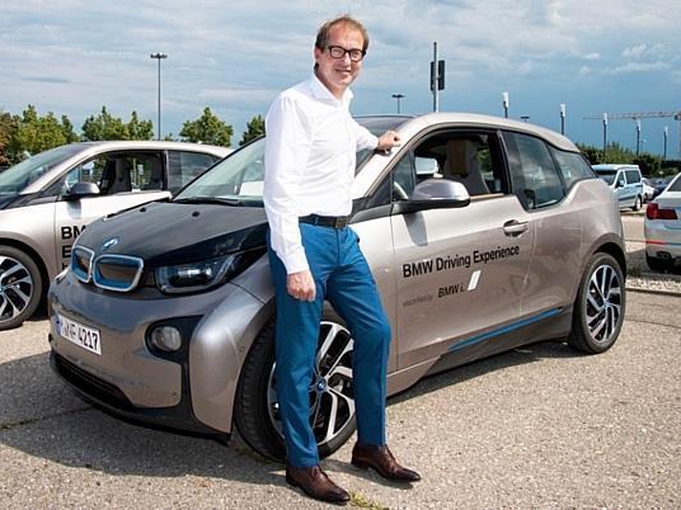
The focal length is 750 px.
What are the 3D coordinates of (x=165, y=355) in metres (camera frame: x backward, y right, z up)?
(-3.11, -0.73, -0.42)

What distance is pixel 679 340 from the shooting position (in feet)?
19.5

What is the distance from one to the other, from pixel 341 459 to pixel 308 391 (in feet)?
1.92

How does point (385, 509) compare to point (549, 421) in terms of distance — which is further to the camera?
point (549, 421)

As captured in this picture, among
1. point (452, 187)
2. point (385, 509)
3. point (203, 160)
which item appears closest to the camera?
point (385, 509)

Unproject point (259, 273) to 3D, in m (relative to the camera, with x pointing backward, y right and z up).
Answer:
(-3.20, -0.34, -0.08)

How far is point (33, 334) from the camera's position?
5886 millimetres

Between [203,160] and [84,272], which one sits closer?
[84,272]

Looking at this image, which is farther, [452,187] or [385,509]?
[452,187]

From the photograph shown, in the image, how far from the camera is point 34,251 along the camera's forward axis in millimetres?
6141

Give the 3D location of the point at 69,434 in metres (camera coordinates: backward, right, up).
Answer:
(-3.78, -1.37, -0.91)

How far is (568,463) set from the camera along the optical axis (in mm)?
3522

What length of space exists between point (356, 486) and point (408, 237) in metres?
1.23

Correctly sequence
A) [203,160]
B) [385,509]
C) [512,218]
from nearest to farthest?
[385,509], [512,218], [203,160]

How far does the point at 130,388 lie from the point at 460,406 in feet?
6.38

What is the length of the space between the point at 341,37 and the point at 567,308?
2787 millimetres

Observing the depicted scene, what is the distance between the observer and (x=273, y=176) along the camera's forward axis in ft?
9.33

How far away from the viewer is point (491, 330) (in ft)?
14.1

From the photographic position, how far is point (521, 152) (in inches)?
190

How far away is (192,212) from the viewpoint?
149 inches

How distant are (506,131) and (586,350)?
1699 millimetres

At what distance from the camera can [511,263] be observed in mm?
4390

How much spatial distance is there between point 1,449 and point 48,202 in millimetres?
3166
